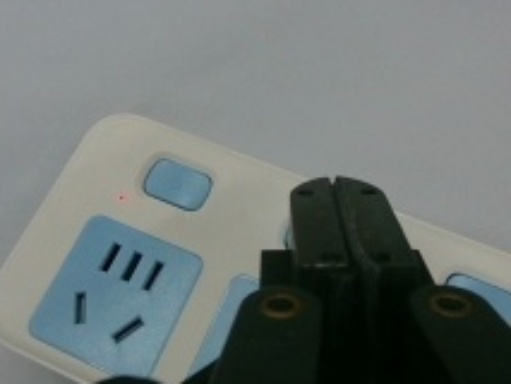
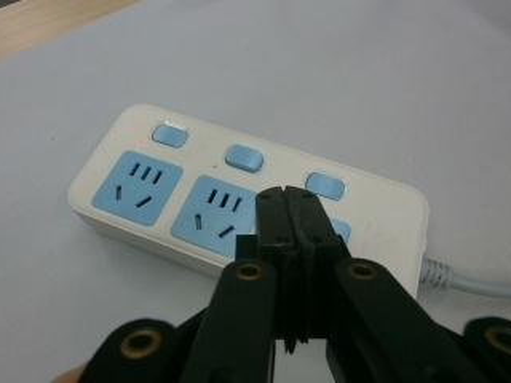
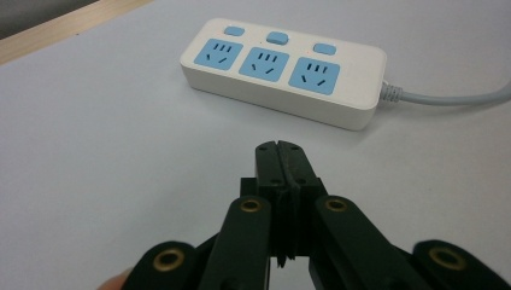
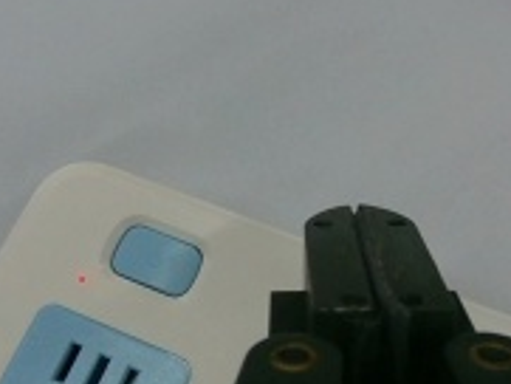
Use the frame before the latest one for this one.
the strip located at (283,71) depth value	21.2 cm
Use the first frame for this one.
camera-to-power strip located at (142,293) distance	13.4 cm
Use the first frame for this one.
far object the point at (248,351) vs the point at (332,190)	The point at (332,190)
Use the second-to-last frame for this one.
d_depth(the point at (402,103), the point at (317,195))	14.4 cm
